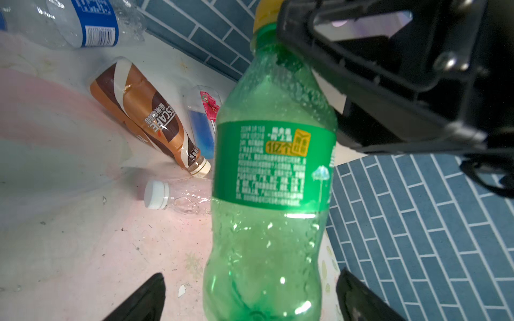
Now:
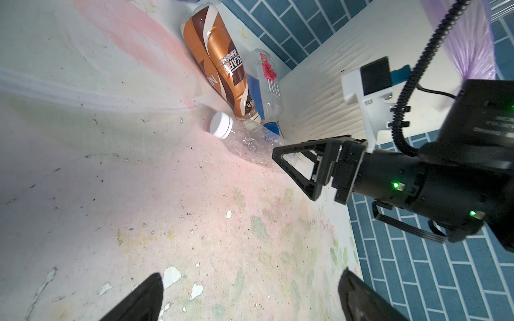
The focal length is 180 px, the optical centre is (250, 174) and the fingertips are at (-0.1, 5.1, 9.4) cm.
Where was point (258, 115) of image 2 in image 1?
[206, 162]
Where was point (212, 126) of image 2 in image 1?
[146, 197]
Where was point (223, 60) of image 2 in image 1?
[147, 119]
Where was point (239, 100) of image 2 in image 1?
[179, 153]
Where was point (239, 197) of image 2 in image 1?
[193, 263]
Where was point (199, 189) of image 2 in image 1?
[137, 278]
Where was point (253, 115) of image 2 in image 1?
[200, 163]
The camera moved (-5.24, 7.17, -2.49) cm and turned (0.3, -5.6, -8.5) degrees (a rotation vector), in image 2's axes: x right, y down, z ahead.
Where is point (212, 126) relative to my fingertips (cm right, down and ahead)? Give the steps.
In image 1: (146, 197)
Lens distortion: small, but non-square pixels can throw off triangulation
Depth ≈ 25.2 cm
Right of the camera ≈ -5.3 cm
Down from the camera ≈ -6.3 cm
From the fingertips = (right, down, depth) - fingertips = (-5.3, -6.3, 25.2) - (-0.1, 5.1, 9.4) = (-5.2, -11.4, 15.8) cm
Between the fingers? no
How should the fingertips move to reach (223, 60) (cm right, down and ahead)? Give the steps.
In image 1: (147, 119)
Lens distortion: small, but non-square pixels can throw off triangulation
Depth ≈ 25.1 cm
Right of the camera ≈ -3.8 cm
Down from the camera ≈ -14.9 cm
From the fingertips = (right, down, depth) - fingertips = (-3.8, -14.9, 25.1) - (-0.1, 5.1, 9.4) = (-3.7, -20.0, 15.7) cm
Between the fingers? no
